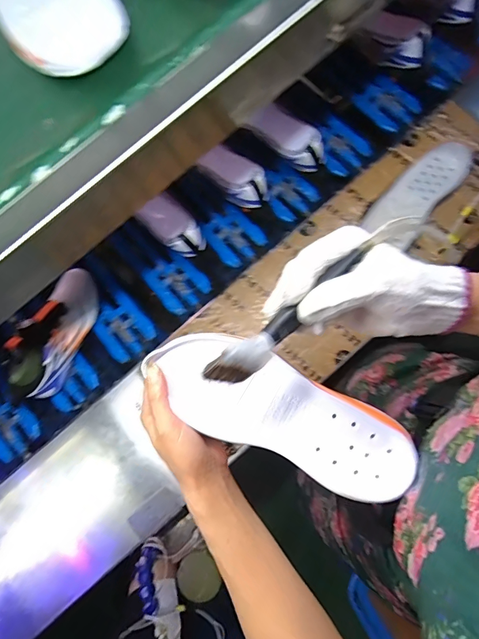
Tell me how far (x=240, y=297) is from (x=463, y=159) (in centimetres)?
44.9

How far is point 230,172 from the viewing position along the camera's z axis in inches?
27.11

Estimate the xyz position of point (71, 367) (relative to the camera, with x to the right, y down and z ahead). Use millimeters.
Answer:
(-311, 89, 726)

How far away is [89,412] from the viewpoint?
687mm

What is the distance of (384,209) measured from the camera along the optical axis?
68.9cm

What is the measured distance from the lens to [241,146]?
2.470 feet

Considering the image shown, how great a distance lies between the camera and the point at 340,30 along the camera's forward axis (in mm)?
400

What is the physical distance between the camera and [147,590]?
53.5cm

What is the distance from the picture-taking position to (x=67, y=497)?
66.6 centimetres

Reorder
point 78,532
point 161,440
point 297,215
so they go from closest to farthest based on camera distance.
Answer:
point 161,440, point 78,532, point 297,215

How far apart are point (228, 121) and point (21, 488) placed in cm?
74.4

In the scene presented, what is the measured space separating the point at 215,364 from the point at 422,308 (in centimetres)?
16.6

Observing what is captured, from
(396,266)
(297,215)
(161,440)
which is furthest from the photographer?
(297,215)

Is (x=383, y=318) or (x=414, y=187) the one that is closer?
(x=383, y=318)

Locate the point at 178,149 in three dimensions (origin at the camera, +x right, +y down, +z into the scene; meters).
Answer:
(-0.119, -0.330, 0.760)

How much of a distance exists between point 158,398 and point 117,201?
0.51 metres

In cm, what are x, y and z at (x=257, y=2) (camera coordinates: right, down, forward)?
(1.7, -29.1, 35.9)

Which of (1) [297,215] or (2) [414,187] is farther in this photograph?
(1) [297,215]

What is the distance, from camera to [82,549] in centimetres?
64.2

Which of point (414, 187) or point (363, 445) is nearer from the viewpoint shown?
point (363, 445)

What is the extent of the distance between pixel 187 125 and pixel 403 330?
0.61 m

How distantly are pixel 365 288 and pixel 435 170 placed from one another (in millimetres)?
514

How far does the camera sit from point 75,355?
0.73 meters
